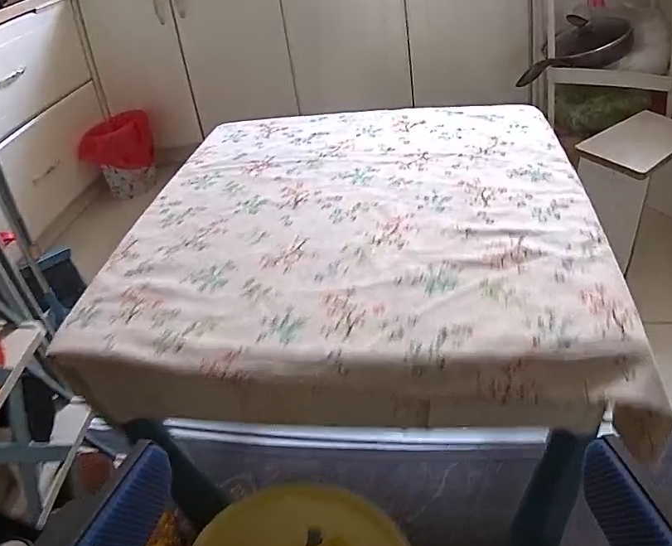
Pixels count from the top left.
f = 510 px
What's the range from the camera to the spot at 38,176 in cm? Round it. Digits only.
139
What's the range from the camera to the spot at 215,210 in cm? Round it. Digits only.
57
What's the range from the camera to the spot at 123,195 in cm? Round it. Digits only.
166
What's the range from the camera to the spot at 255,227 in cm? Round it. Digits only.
52
